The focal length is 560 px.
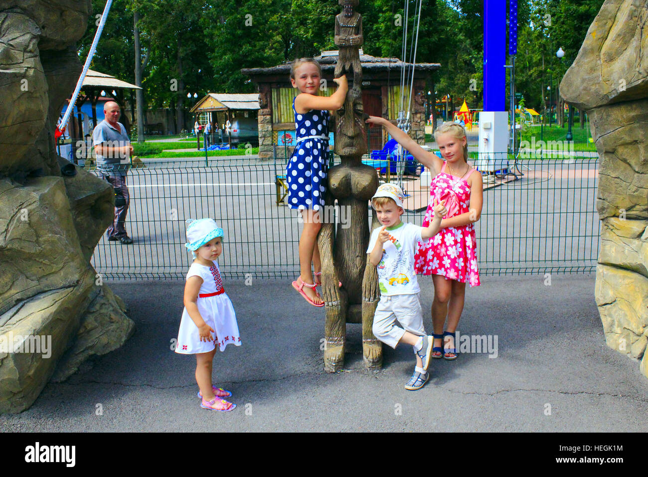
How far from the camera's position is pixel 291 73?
419 cm

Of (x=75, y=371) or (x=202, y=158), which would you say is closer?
(x=75, y=371)

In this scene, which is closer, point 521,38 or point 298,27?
point 298,27

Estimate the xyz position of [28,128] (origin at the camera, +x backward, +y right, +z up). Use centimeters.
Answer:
(-380, -202, 75)

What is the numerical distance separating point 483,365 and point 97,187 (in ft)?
12.1

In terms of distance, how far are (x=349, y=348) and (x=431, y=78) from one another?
24.0 m

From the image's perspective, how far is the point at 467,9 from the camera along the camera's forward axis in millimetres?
35156

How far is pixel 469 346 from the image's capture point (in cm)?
466

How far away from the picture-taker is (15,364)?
357 cm

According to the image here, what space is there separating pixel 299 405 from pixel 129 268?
4250 millimetres

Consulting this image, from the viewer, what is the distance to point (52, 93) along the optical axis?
4.70m

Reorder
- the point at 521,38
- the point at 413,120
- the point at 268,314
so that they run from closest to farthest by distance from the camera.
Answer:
the point at 268,314, the point at 413,120, the point at 521,38

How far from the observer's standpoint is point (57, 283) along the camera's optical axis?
395 centimetres

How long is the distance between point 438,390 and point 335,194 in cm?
163

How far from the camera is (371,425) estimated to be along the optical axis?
11.4 feet

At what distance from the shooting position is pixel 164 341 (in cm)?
491

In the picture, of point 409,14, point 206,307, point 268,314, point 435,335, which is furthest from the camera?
point 409,14

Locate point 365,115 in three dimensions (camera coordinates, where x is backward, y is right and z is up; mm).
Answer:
(-4164, 307, 918)

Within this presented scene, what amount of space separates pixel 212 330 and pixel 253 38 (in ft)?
113

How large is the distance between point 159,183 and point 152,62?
114 feet

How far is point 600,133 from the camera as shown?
453cm

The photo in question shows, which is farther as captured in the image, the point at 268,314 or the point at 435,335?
the point at 268,314

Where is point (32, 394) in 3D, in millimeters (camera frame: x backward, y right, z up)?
(-3834, -2004, -1072)
